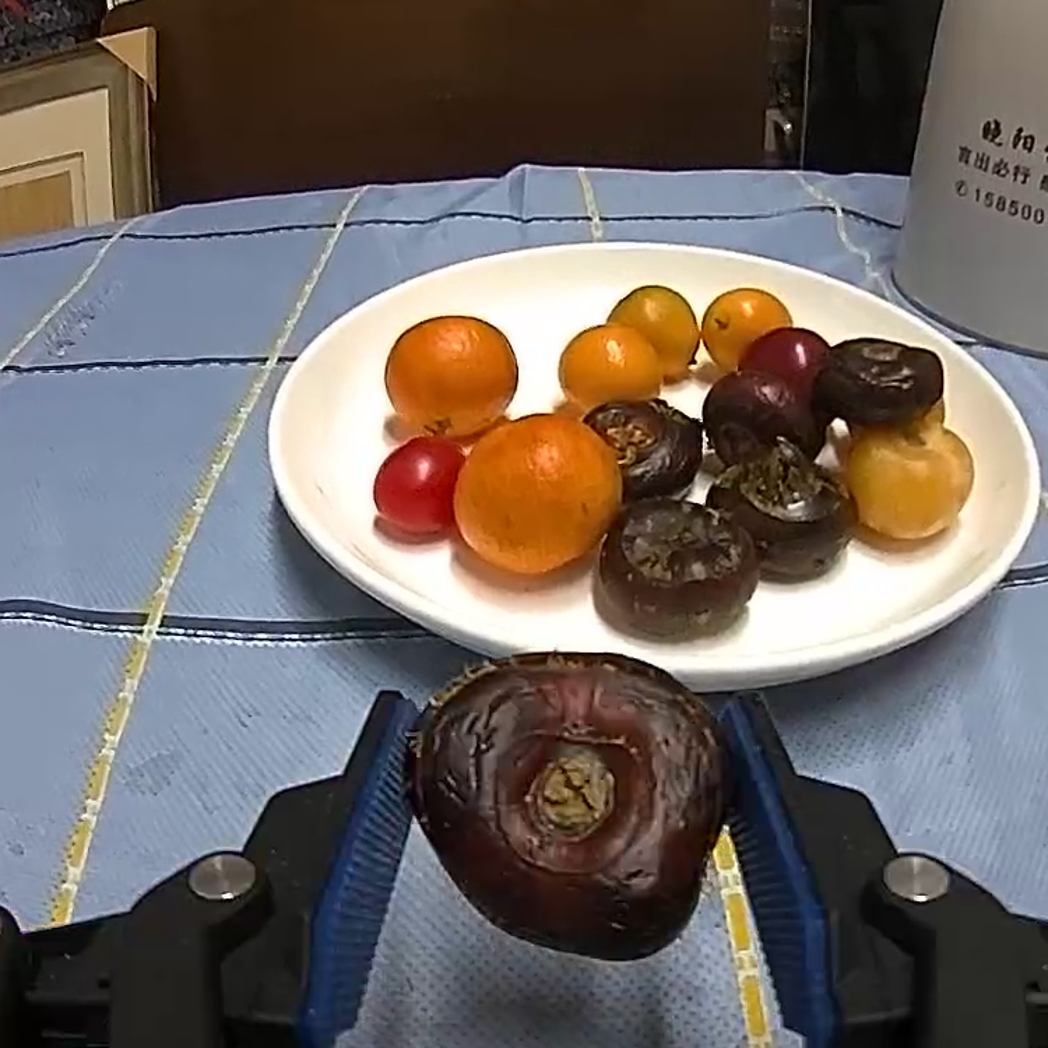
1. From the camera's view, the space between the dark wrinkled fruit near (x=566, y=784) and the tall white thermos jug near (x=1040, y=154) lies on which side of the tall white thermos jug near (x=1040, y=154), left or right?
Left
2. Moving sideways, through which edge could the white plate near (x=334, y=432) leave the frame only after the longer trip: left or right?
Right
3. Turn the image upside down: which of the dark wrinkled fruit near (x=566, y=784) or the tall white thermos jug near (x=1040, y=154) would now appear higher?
The dark wrinkled fruit
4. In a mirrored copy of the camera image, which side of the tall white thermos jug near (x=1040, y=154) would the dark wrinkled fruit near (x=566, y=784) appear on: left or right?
Right
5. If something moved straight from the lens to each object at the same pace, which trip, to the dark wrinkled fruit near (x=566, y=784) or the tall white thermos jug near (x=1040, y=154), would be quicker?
The dark wrinkled fruit
